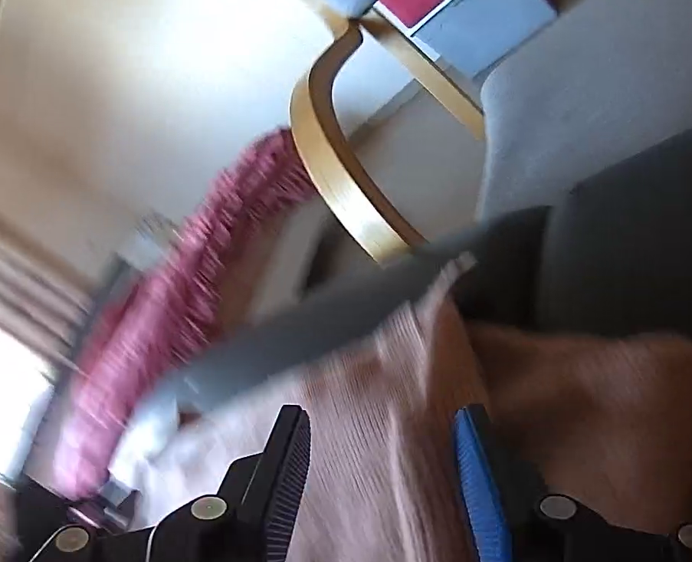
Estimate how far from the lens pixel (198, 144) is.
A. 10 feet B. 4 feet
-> A
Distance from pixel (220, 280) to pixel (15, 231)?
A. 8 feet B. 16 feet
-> A
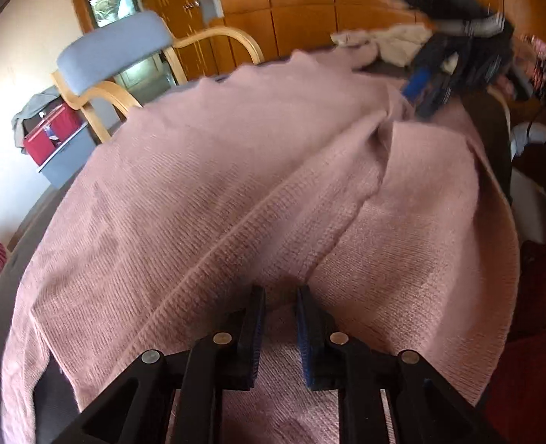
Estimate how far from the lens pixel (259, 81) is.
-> 1 foot.
